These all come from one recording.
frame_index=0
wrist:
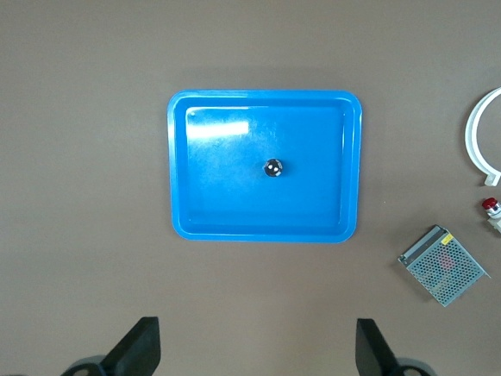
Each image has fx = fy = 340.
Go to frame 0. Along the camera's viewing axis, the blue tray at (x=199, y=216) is 64 centimetres out.
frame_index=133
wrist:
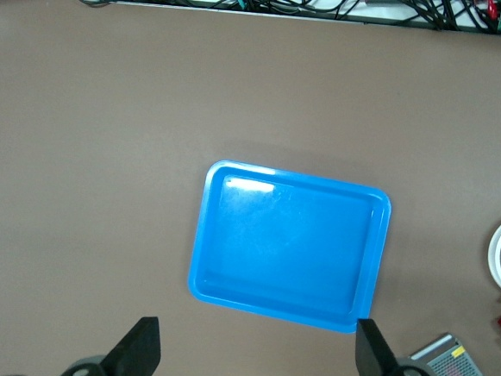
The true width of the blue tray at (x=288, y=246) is 33 centimetres.
